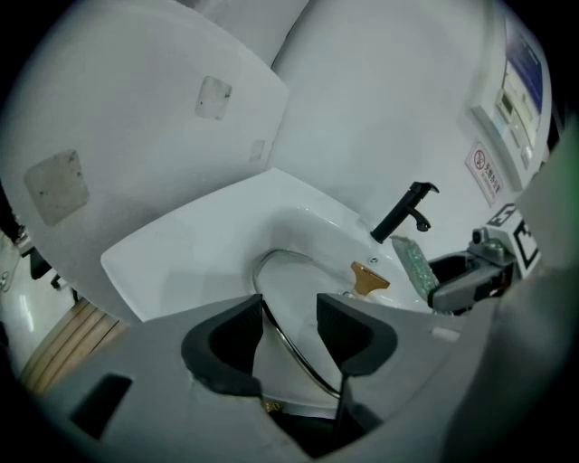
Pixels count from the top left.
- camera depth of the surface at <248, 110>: 209 millimeters
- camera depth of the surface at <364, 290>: 174 millimeters
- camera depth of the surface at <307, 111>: 312 millimeters
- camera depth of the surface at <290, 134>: 355 millimeters
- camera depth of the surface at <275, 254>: 262 millimeters
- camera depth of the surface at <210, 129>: 166 millimeters
